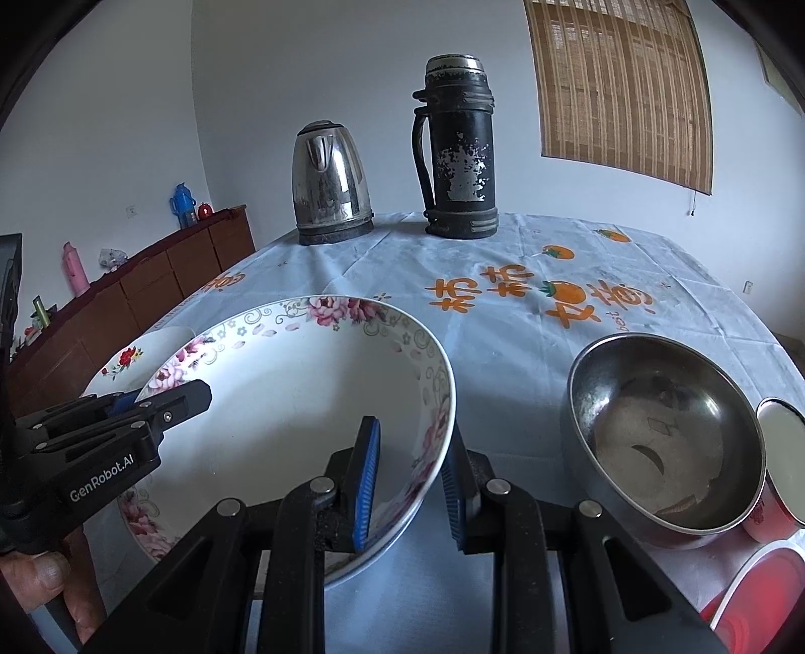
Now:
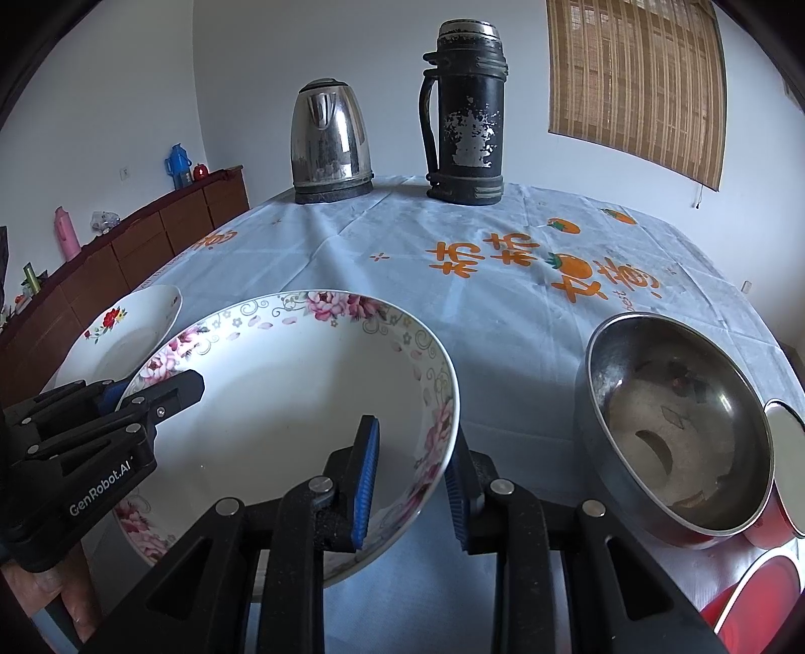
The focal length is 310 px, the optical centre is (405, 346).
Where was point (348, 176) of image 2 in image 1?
[349, 217]
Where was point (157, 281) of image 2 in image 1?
[170, 322]
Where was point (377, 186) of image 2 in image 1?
[377, 225]
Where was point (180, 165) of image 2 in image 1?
[185, 204]
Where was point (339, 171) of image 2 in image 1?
[340, 212]
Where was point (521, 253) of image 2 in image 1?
[516, 284]
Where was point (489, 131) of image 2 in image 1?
[481, 165]
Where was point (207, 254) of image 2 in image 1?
[217, 296]
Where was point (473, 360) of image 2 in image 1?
[470, 391]
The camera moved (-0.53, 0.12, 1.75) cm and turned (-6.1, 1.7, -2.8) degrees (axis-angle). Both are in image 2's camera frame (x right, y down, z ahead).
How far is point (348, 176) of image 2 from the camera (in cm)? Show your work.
Match in image 1: (349, 217)
Lens distortion: too large to triangulate
Depth ≈ 50.3 cm
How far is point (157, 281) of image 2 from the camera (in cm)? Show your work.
Match in image 1: (170, 322)
Lens distortion: too large to triangulate
Depth ≈ 33.1 cm
